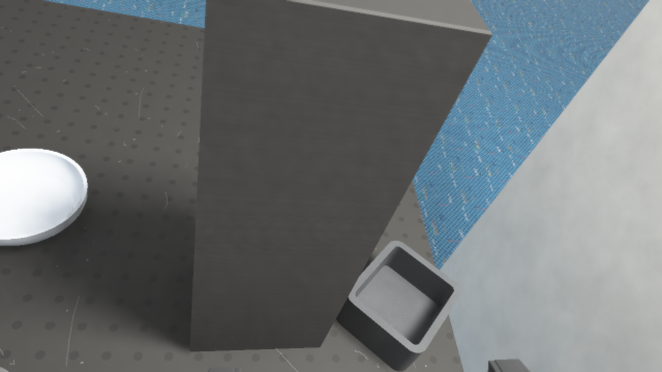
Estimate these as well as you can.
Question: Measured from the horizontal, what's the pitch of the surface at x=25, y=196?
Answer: 0 deg.

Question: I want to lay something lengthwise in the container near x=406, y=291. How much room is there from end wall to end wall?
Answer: 6 centimetres.

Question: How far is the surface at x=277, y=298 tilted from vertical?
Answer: 0 deg.

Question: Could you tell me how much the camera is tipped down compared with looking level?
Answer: 46 deg.

